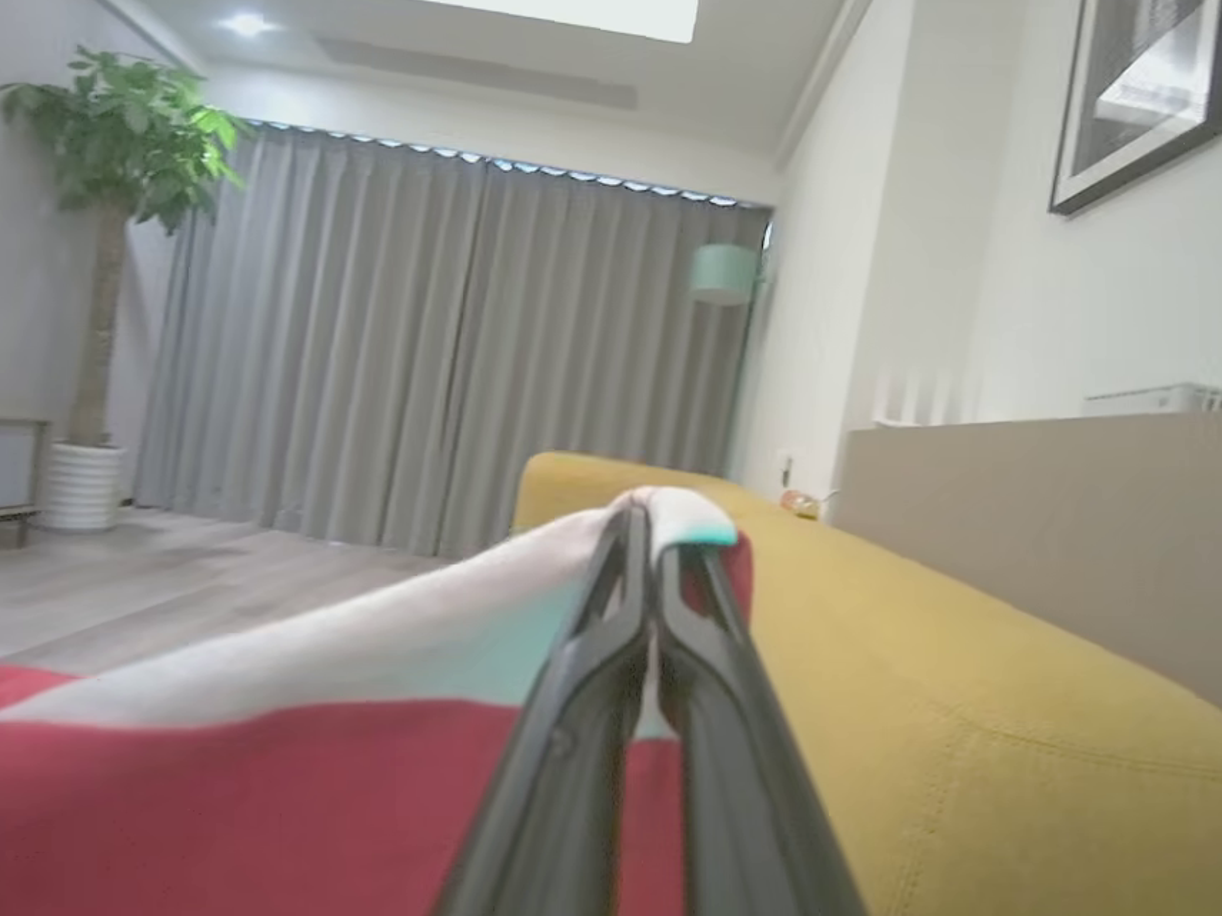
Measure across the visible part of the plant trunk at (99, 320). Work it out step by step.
Real size ≈ 104.8 cm
Edges: (87, 446), (110, 206)
Apparent size = √((110 − 87)² + (446 − 206)²) = 241 px
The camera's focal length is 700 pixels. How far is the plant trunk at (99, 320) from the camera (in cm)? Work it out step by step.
Distance = focal length × real size ÷ apparent size = 700 × 104.8 ÷ 241 = 304.4 cm
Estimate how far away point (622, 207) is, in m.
3.745
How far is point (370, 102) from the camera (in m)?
3.642
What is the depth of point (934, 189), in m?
1.716
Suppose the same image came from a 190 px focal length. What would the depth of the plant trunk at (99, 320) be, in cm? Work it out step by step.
Distance = focal length × real size ÷ apparent size = 190 × 104.8 ÷ 241 = 82.6 cm
